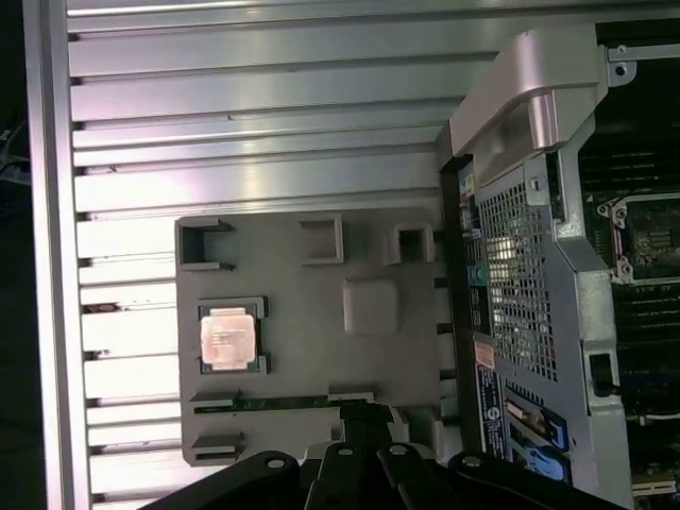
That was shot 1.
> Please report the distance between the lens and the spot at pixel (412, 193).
14.4 inches
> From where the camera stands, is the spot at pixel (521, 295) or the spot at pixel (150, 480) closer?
the spot at pixel (521, 295)
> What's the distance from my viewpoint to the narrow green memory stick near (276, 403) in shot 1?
13.6 inches
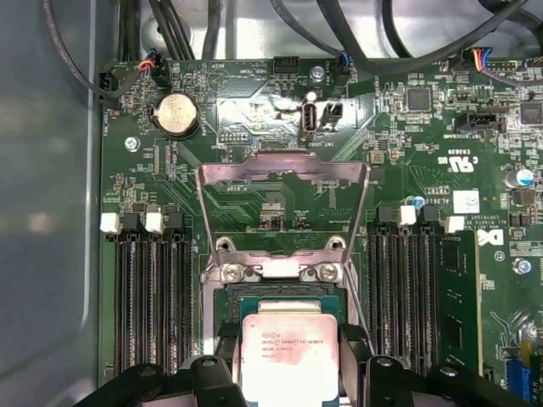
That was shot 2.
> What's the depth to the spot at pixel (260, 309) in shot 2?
6.0 inches
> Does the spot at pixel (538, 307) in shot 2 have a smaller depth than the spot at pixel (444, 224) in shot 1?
yep
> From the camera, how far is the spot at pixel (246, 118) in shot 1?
14.4 inches
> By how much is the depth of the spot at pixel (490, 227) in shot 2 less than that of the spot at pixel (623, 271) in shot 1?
7.0 inches
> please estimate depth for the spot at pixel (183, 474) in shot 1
13.9 inches
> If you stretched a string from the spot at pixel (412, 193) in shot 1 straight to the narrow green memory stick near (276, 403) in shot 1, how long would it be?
8.3 inches
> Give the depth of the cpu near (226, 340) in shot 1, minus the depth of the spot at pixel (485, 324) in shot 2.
6.7 inches
